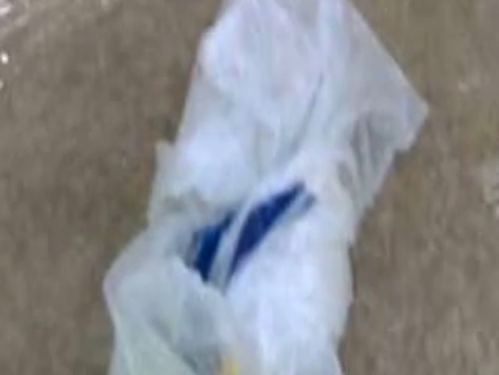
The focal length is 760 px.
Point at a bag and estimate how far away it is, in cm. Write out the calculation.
Location: (247, 313)
Edges: (122, 251), (351, 302)
Apparent size = sqrt((351 - 122)^2 + (302 - 251)^2) = 235 px
Physical size ≈ 6.0 cm
Depth = focal length * physical size / apparent size = 760 * 6.0 / 235 = 19.4 cm
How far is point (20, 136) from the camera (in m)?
0.27
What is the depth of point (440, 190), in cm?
24.1
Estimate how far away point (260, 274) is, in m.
0.19
